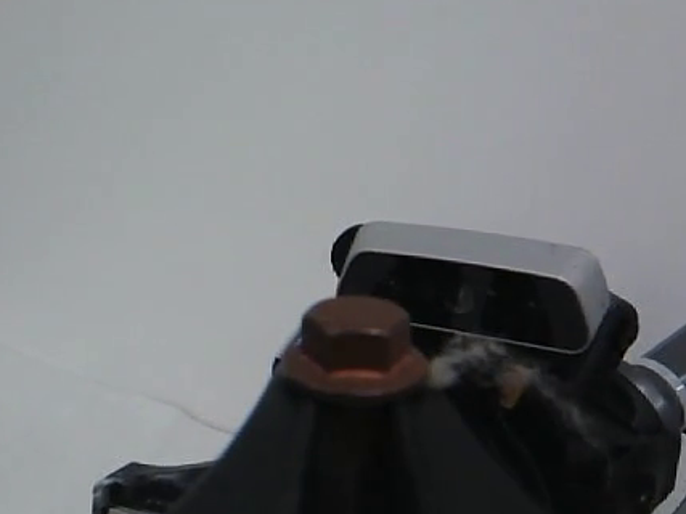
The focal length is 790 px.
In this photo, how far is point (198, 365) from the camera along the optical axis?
0.725 m

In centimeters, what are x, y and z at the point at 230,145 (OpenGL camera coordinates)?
(-9.2, 9.1, -64.0)

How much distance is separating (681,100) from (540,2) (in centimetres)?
11.9

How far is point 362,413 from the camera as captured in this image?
10.1 centimetres

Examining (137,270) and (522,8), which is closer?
(522,8)

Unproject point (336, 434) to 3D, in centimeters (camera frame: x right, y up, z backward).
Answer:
(-0.1, -2.2, -10.1)

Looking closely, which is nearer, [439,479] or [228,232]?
[439,479]

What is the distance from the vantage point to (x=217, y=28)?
0.604 m

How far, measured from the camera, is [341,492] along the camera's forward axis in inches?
4.03

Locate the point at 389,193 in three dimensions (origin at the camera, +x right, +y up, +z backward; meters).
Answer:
(0.037, 0.050, -0.625)

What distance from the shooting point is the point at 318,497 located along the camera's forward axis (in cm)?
10.2

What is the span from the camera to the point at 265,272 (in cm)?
67.7

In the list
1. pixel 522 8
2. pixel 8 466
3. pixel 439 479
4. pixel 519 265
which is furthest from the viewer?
pixel 8 466

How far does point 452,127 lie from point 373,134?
6.1 centimetres

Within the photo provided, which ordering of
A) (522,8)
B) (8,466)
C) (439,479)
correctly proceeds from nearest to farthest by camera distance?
(439,479), (522,8), (8,466)

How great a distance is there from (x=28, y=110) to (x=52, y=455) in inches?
11.43

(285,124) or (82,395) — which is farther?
(82,395)

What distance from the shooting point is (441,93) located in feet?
1.925

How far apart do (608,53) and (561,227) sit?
0.133m

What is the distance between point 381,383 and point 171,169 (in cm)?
58.3

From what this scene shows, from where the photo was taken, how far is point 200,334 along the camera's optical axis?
28.07 inches

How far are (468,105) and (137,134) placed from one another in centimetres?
27.4

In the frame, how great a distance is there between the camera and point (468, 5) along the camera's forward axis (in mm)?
558
